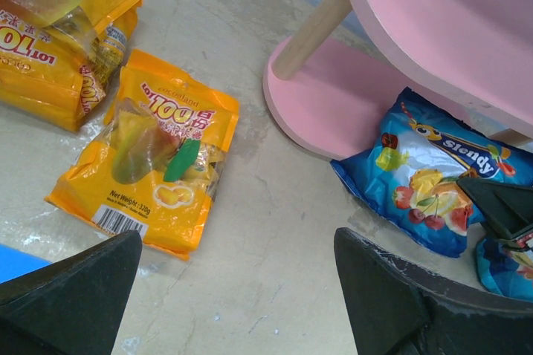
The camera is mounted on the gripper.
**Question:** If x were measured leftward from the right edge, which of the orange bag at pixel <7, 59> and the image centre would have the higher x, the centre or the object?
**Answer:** The object.

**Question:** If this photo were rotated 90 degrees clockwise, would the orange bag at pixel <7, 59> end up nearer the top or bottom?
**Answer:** Top.

